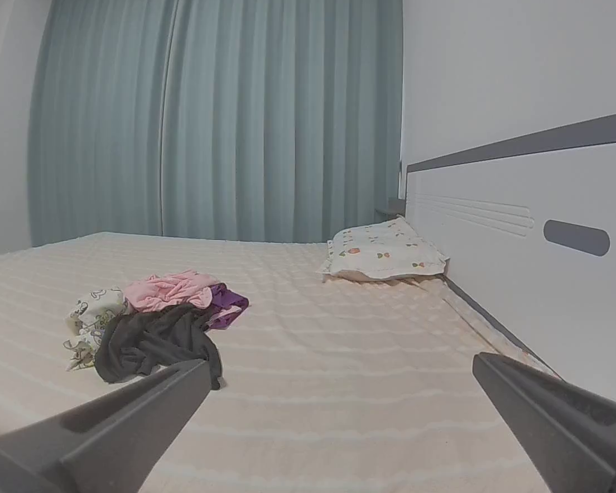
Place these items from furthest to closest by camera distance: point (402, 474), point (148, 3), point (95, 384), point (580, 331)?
point (148, 3), point (95, 384), point (580, 331), point (402, 474)

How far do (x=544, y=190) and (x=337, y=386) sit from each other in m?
0.52

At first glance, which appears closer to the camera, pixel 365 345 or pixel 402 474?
pixel 402 474

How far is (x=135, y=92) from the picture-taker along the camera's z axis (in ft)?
6.09

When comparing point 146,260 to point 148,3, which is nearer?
point 146,260

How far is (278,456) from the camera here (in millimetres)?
328

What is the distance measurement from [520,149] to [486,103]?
240mm

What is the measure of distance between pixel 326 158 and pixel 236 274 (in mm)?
1137

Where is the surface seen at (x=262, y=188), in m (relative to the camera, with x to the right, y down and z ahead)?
(-0.311, -0.388, 1.928)

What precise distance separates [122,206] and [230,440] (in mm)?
2247

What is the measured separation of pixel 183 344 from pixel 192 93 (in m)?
1.88

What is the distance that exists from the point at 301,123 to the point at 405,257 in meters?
1.25

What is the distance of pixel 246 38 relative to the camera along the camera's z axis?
171.4cm

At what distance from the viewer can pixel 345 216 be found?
6.449ft

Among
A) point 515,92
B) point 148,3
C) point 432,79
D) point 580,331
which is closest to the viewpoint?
point 580,331

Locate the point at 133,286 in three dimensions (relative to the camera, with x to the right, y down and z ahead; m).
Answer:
(-0.441, 0.106, 0.677)

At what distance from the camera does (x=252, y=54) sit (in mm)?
1737

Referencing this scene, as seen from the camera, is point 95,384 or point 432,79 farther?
point 432,79

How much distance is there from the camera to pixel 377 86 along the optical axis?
5.656ft

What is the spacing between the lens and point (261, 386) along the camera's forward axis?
0.47 metres

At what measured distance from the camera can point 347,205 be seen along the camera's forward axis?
6.384 ft

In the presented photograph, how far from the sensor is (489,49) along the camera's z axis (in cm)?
59.4

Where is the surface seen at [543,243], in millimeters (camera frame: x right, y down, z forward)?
(435, 4, 437)
